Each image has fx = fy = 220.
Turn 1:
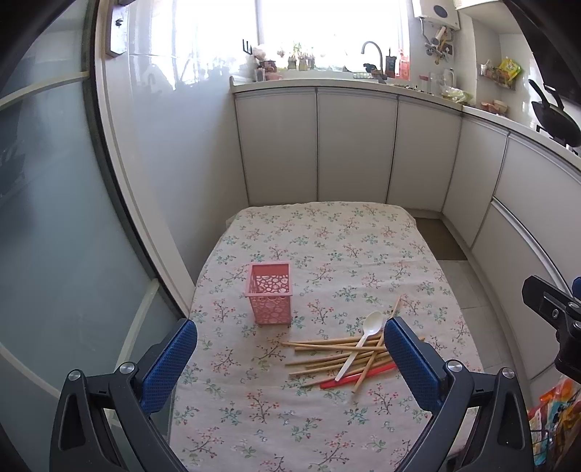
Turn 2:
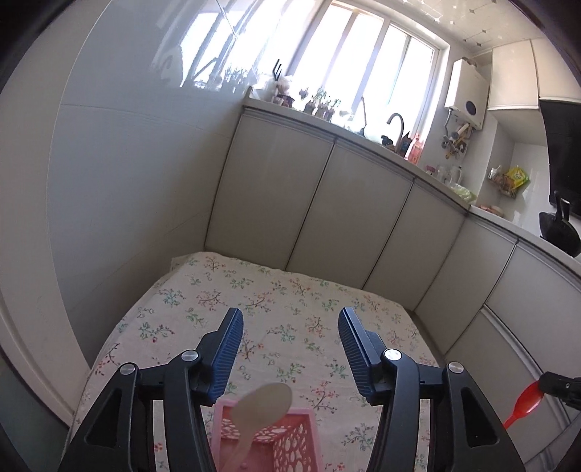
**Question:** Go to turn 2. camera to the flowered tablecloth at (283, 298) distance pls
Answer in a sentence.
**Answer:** The depth of the flowered tablecloth at (283, 298) is 455 mm.

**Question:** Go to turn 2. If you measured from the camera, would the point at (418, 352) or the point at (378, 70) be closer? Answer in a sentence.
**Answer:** Between the point at (418, 352) and the point at (378, 70), the one that comes first in depth is the point at (418, 352).

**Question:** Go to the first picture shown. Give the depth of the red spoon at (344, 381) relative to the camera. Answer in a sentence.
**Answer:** The distance between the lens and the red spoon at (344, 381) is 324 mm.

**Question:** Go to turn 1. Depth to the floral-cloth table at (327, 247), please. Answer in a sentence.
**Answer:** The distance from the camera to the floral-cloth table at (327, 247) is 595 mm.

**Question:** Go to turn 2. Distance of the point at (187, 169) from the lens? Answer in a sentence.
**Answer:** From the lens, the point at (187, 169) is about 548 mm away.

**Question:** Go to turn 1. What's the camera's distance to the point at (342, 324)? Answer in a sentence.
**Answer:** The point at (342, 324) appears at a camera distance of 416 mm.

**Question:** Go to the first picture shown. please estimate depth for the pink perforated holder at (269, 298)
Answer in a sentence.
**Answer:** The distance between the lens and the pink perforated holder at (269, 298) is 365 mm.

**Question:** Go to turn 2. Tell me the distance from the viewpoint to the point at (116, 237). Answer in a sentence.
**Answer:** The camera's distance to the point at (116, 237) comes out to 330 mm.

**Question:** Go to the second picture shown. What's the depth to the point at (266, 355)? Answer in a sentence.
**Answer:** The range from the camera to the point at (266, 355) is 309 mm.

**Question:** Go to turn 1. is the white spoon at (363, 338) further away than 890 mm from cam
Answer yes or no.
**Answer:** no

